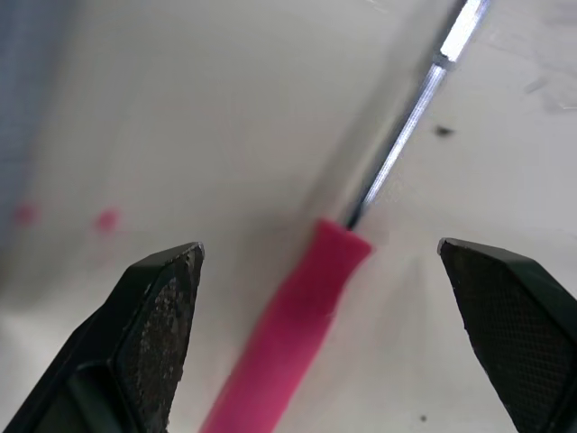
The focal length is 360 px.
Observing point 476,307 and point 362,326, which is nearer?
point 476,307

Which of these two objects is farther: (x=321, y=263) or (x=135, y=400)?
(x=321, y=263)

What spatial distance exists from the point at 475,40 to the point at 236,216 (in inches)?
3.37

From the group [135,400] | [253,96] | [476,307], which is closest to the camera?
[135,400]

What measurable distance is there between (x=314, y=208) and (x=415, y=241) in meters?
0.031

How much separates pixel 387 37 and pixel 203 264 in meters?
0.086

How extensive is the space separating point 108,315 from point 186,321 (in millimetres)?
27

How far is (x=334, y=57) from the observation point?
0.102 metres

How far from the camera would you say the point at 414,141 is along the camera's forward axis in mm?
103

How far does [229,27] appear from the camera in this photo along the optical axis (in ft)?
0.334

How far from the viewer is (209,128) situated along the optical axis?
4.16 inches

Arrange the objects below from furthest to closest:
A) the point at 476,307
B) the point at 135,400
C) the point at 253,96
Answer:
the point at 253,96 > the point at 476,307 > the point at 135,400

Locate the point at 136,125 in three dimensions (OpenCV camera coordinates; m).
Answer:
(-0.046, -0.027, 0.105)

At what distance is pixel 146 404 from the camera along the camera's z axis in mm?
63

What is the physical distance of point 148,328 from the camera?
65mm

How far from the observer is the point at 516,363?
70 millimetres

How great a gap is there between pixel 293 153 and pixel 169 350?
62 millimetres

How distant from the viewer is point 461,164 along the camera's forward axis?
0.103 metres

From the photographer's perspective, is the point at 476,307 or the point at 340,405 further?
the point at 340,405

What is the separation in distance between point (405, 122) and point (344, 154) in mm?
20

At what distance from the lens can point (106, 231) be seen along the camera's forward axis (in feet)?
0.360

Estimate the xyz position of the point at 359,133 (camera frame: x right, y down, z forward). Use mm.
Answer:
(20, -25, 104)

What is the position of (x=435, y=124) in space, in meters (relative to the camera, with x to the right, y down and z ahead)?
(0.042, -0.027, 0.102)
